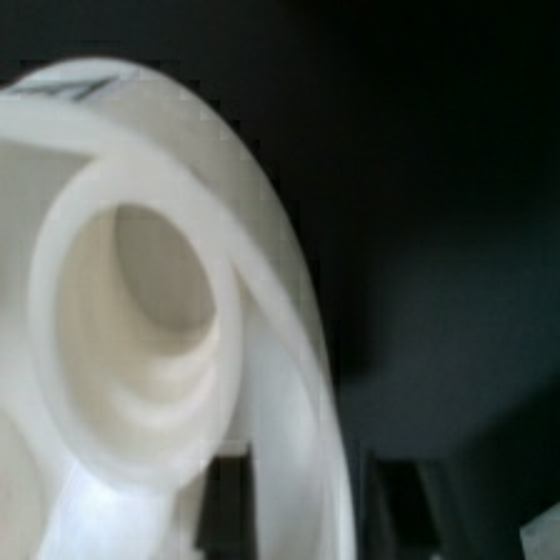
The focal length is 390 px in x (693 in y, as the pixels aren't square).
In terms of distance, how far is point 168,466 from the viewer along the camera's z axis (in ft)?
0.218

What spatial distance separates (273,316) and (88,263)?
35 millimetres

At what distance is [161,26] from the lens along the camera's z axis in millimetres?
79

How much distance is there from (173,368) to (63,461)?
0.099ft

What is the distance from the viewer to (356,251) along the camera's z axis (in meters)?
0.090

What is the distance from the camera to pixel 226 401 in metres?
0.065

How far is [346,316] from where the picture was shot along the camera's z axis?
0.306ft

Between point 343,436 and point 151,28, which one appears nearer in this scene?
point 151,28

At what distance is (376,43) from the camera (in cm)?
8.1

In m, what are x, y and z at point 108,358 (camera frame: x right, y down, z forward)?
(-0.032, 0.009, 0.073)

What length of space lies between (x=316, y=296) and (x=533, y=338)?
0.176 ft

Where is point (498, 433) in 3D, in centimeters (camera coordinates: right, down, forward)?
(5.5, 2.3, 10.1)

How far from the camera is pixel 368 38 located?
0.266 feet

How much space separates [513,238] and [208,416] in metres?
0.072

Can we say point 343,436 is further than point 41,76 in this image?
Yes

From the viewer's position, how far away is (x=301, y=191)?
0.285 feet

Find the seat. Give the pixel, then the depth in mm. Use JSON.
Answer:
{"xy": [151, 301], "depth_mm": 86}
